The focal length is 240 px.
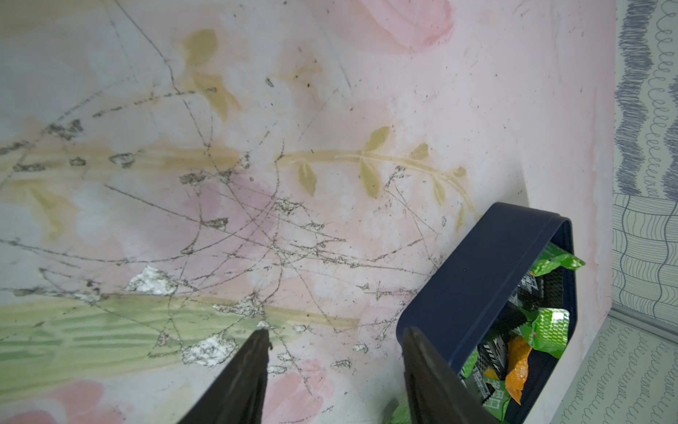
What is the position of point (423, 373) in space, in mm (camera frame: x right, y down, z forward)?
(26, 48, 79)

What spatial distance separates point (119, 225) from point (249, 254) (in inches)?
2.43

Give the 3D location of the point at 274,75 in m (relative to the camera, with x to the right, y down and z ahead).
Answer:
(-0.036, -0.070, 0.132)

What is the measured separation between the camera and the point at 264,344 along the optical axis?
0.09m

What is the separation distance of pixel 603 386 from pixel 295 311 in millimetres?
888

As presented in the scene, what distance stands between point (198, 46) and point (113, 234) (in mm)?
92

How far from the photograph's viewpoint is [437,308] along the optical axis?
8.44 inches

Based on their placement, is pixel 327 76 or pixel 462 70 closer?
pixel 327 76

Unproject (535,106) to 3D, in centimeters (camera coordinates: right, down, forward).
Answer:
(21.9, -11.0, 27.2)

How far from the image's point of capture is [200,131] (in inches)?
4.75

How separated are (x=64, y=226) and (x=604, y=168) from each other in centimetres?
66.2

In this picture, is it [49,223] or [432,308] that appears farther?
[432,308]

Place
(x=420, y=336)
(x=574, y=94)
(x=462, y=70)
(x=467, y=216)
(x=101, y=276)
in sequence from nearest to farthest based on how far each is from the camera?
(x=420, y=336), (x=101, y=276), (x=462, y=70), (x=467, y=216), (x=574, y=94)

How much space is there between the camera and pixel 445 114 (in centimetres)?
20.4

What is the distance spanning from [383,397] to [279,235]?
19.3 cm

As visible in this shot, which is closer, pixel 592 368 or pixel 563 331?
pixel 563 331

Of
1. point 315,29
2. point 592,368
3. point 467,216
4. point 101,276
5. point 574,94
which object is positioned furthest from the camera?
point 592,368

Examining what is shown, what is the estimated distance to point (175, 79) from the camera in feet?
0.36

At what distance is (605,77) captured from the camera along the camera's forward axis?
35.1 cm

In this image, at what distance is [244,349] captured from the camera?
0.08m

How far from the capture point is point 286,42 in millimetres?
132

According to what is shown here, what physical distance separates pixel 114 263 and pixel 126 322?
30mm

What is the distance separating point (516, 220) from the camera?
0.24 m
